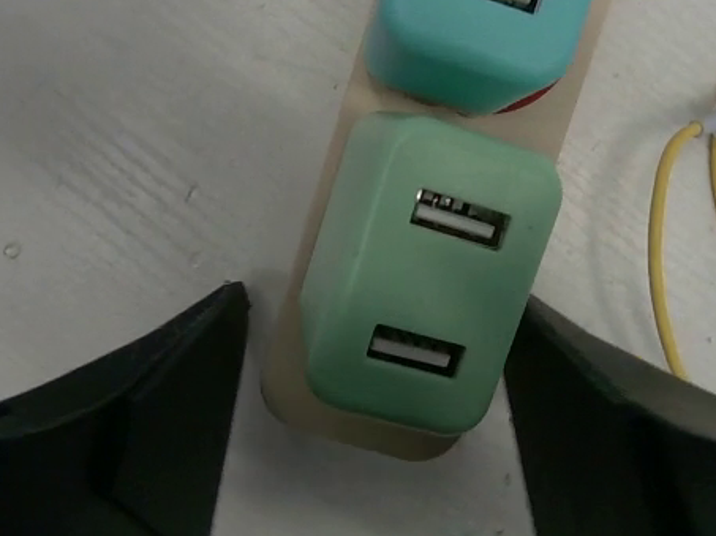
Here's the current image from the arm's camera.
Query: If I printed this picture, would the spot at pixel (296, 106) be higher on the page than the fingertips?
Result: yes
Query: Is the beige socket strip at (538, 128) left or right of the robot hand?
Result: right
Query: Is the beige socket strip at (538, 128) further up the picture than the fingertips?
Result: yes
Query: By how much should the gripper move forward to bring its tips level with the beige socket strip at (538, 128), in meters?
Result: around 0.033 meters
